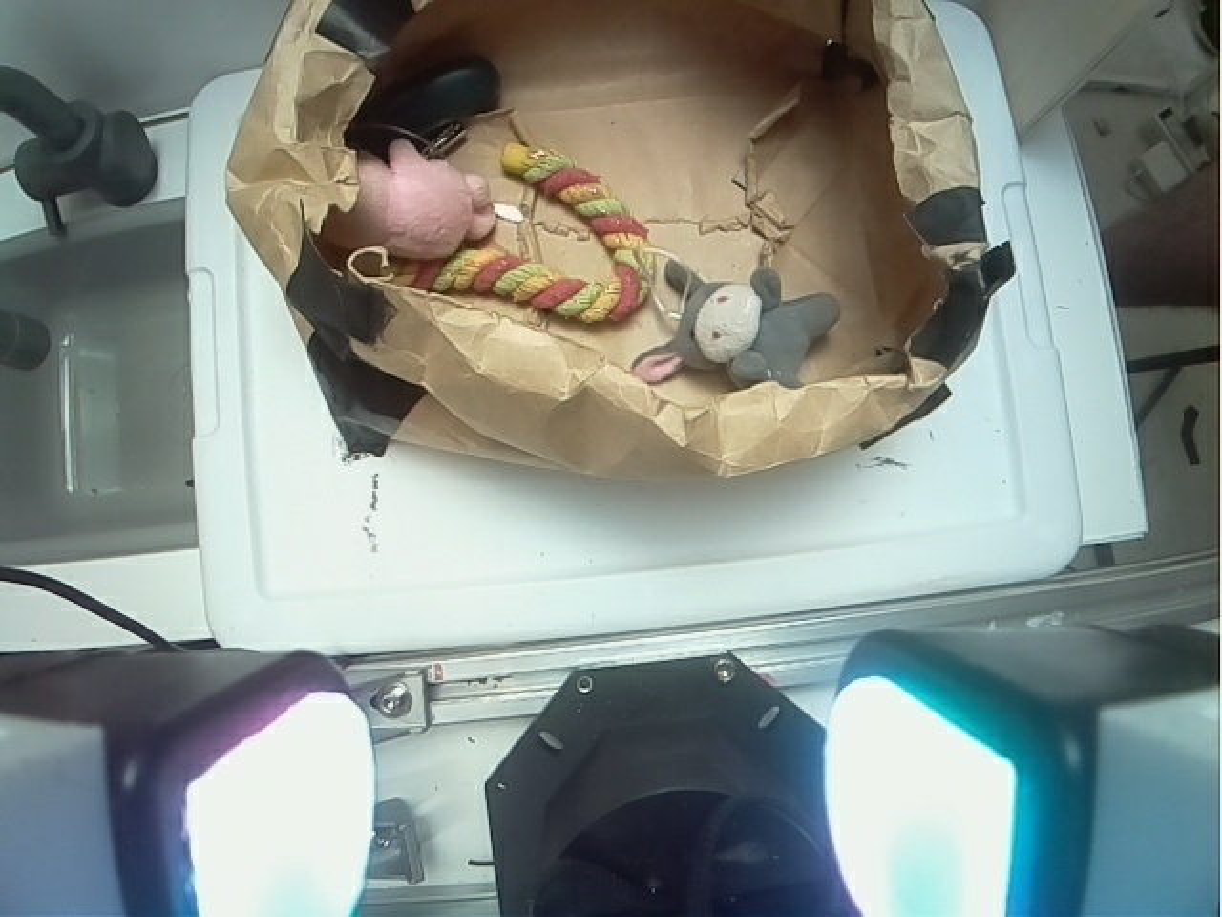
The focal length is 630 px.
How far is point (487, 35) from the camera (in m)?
0.282
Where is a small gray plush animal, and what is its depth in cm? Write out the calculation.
Position in the image: (736, 325)
Edge pixels: (733, 380), (739, 283)
Apparent span = √((739 - 733)² + (380 - 283)²) = 97 px
Real span ≈ 3.9 cm
Depth = focal length · real span / apparent span = 630 · 3.9 / 97 = 25.3 cm
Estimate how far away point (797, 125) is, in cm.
29.7
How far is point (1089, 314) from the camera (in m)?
0.295
